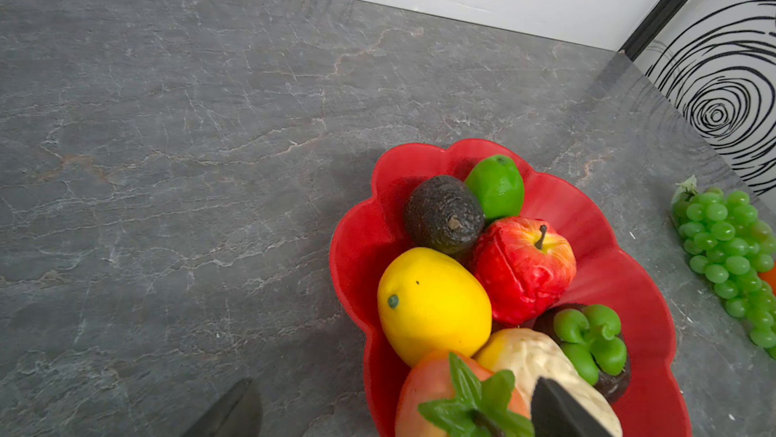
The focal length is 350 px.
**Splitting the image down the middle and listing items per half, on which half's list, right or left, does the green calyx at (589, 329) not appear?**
left

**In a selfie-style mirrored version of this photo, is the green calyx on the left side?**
yes

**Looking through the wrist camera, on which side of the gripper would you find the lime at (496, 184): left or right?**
right

